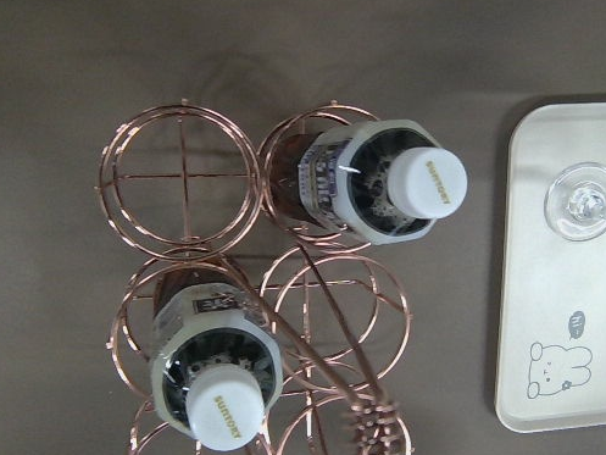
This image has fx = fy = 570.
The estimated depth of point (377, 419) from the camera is 23.6 cm.
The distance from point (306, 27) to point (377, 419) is 29.9 cm.
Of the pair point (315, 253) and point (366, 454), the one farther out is point (315, 253).
